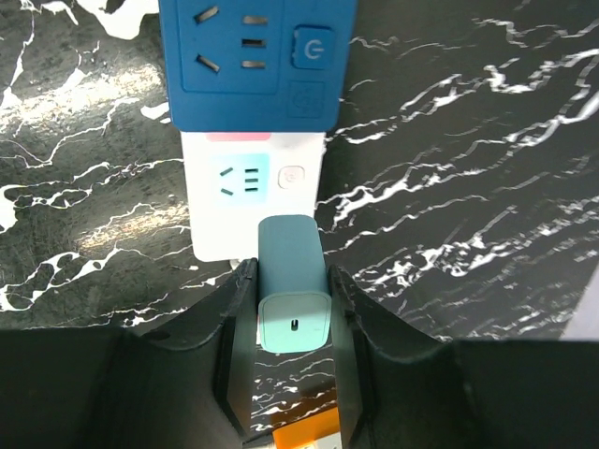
In camera coordinates, the small teal cube at pixel x=293, y=298 has a depth of 13.1 cm.
From the viewpoint of this photo, pixel x=200, y=397 is 6.5 cm away.
From the small teal cube at pixel x=293, y=298 to pixel x=378, y=328 it is 5.2 cm.
The scene depth at pixel x=265, y=364 is 38.8 cm.
The actual distance between pixel x=441, y=207 and pixel x=523, y=196 is close to 8.9 cm.
In camera coordinates, pixel x=372, y=301 has a depth of 10.3 cm.
